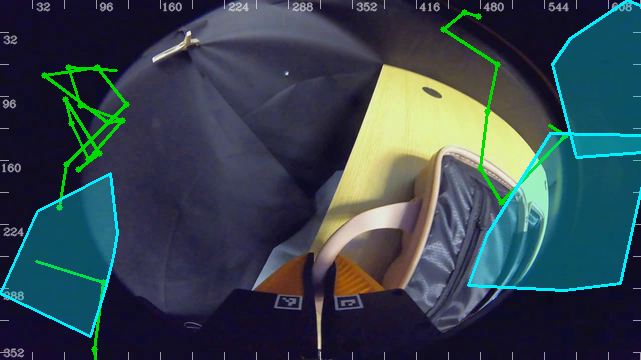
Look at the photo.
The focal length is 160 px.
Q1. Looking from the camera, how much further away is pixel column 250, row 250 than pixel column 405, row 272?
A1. 26.9 cm

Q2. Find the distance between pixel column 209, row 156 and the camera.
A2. 25.1 cm

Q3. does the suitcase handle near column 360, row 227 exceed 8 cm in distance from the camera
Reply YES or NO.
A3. YES

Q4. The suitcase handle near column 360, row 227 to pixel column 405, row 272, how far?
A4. 6.0 cm

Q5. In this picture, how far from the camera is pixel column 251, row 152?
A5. 32.1 cm

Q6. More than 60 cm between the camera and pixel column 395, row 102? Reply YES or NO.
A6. NO

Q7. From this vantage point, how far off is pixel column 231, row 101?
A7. 25.0 cm

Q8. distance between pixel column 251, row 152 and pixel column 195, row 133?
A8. 13.7 cm

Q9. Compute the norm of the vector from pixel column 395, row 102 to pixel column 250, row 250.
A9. 52.9 cm

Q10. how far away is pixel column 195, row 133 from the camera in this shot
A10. 21.1 cm

